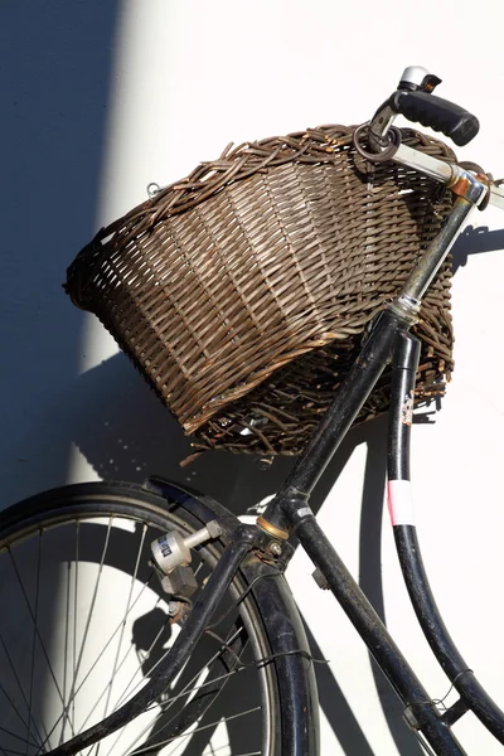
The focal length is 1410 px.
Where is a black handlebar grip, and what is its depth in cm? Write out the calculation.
Position in the image: (437, 115)
Opposite edges: (393, 96), (476, 132)
Apparent span = √((476 − 393)² + (132 − 96)²) = 90 px
True span ≈ 9.5 cm
Depth = focal length × true span / apparent span = 1410 × 9.5 / 90 = 148.8 cm
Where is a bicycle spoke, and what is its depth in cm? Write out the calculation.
Position in the image: (124, 621)
Opposite edges: (96, 752), (144, 523)
Apparent span = √((144 − 96)² + (752 − 523)²) = 234 px
True span ≈ 31.7 cm
Depth = focal length × true span / apparent span = 1410 × 31.7 / 234 = 191.0 cm
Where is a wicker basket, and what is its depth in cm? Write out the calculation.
Position in the image: (270, 285)
Opposite edges: (122, 345), (447, 202)
Apparent span = √((447 − 122)² + (345 − 202)²) = 355 px
True span ≈ 38.5 cm
Depth = focal length × true span / apparent span = 1410 × 38.5 / 355 = 152.9 cm
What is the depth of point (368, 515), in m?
1.824
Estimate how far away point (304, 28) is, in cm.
189.1
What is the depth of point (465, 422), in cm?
178.9
